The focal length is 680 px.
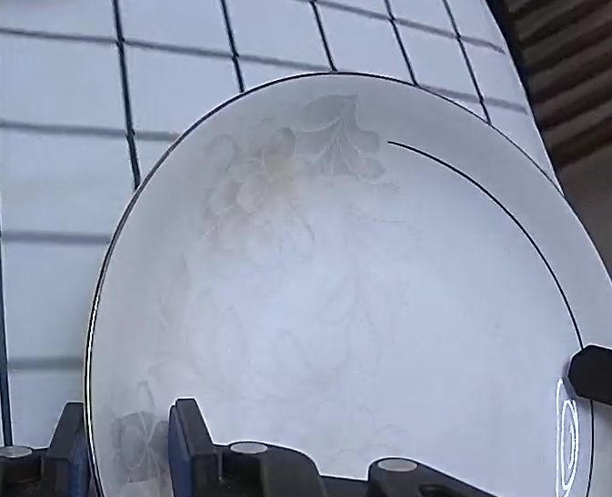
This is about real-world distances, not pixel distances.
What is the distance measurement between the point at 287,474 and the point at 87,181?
0.136m

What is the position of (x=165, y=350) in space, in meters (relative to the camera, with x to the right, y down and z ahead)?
(-0.033, 0.024, 0.158)

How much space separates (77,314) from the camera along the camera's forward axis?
187 millimetres

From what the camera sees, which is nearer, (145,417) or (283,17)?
(145,417)

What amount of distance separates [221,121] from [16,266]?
7.2cm

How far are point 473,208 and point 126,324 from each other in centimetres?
12.6

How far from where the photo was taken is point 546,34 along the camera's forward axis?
96.1 centimetres

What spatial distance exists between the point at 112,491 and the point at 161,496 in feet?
0.047

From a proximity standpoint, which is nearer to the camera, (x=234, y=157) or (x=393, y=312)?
(x=234, y=157)

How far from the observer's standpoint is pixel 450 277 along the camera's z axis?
218mm

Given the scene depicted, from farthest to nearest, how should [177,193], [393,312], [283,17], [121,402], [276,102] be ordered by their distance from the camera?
[283,17]
[393,312]
[276,102]
[177,193]
[121,402]

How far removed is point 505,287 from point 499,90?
6.03 inches

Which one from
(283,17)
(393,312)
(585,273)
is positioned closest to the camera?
(393,312)

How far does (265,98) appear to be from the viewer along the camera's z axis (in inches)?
7.16

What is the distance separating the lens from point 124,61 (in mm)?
224

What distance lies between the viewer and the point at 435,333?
8.34 inches

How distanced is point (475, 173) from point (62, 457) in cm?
16.6

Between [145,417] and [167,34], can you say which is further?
[167,34]

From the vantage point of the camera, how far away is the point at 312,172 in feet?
0.647

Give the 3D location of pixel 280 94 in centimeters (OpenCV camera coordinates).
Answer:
(-0.6, -4.2, 18.6)

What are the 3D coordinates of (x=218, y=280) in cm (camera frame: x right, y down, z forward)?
(-2.2, 0.8, 17.5)

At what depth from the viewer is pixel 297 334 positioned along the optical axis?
0.618 ft

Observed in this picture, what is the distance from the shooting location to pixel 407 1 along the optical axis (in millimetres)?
325
